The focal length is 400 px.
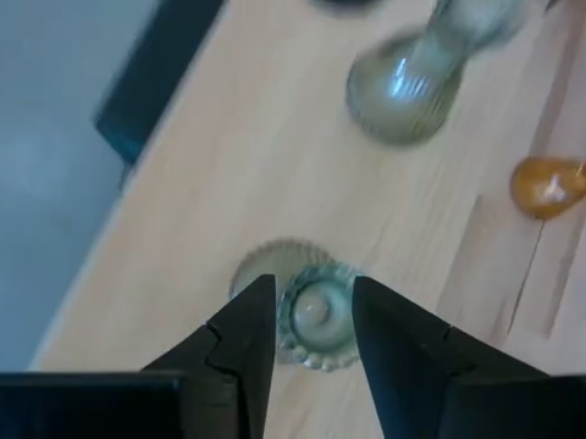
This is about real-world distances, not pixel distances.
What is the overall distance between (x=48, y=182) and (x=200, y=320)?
3.870ft

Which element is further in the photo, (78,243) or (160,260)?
(78,243)

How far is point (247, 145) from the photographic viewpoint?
0.806ft

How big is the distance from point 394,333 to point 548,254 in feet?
1.433

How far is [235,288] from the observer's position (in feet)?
0.752

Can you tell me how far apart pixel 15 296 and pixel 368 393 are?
1222mm

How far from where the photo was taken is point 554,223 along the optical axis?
0.437 meters

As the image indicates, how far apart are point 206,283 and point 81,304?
0.071 m

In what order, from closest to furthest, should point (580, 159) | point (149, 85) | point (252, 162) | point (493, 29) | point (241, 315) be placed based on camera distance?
point (241, 315), point (493, 29), point (252, 162), point (580, 159), point (149, 85)

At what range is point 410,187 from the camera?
0.259 m

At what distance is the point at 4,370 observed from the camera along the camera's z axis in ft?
3.526

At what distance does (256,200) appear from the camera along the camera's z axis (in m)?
0.242

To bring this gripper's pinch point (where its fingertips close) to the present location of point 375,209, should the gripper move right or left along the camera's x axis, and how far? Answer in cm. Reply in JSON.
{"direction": "right", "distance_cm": 4.6}

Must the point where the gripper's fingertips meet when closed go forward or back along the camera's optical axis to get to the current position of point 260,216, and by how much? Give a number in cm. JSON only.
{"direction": "forward", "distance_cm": 13.1}

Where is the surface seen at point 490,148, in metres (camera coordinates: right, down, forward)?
(0.134, -0.048, 0.272)

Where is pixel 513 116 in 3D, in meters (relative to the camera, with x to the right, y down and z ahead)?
(0.247, -0.116, 0.450)

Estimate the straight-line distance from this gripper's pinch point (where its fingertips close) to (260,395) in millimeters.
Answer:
38

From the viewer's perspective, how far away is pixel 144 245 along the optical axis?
22.7 cm

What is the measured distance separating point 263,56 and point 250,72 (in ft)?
0.046

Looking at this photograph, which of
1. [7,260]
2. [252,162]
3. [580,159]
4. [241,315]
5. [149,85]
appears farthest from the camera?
[7,260]

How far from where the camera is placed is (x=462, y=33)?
178 millimetres

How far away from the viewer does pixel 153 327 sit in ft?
0.728

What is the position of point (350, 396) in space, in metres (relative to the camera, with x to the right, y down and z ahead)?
(0.034, 0.105, 0.234)

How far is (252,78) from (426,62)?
0.348 ft

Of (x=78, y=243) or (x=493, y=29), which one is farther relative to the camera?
(x=78, y=243)

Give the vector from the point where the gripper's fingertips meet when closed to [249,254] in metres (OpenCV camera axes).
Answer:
(-0.033, 0.001, 0.127)

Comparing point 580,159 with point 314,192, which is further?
point 580,159
